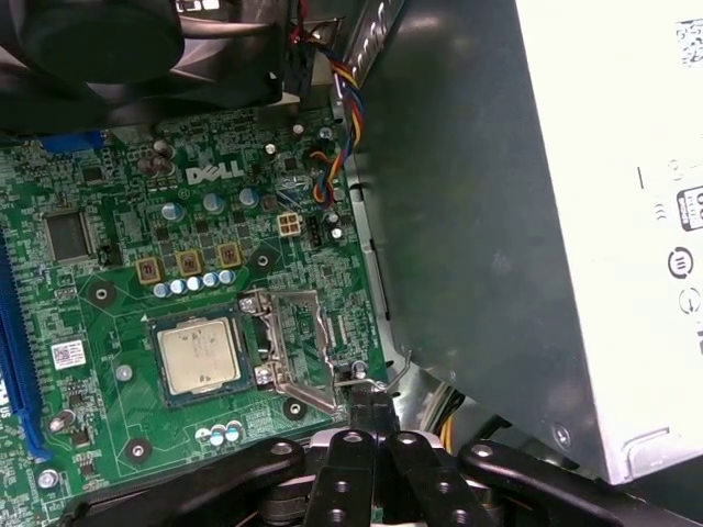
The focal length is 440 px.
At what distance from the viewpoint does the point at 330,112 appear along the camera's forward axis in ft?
0.72

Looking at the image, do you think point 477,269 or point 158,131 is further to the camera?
point 158,131

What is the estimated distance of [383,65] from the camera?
162mm

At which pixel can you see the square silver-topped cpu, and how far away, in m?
(199,359), 0.202 m

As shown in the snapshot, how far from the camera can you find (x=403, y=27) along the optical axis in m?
0.14

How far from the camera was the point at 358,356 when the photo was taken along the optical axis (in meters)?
0.22

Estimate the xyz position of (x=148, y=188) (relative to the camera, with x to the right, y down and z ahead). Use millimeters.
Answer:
(-95, -40, 205)

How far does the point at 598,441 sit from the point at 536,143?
6.3 cm

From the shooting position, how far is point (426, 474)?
95 millimetres

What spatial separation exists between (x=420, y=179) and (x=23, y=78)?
0.13 metres

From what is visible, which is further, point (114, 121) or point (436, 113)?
point (114, 121)

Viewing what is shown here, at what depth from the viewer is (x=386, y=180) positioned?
0.625ft

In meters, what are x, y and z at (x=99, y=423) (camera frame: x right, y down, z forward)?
(-0.116, 0.070, 0.200)

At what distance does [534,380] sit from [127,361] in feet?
0.58

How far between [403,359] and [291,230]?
0.09 metres

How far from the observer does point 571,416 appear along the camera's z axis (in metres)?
0.10

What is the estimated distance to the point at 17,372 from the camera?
18.4cm

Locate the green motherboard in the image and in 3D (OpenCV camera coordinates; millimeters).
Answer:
(122, 264), at (-106, -4, 202)

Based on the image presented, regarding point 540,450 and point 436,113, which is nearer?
point 436,113
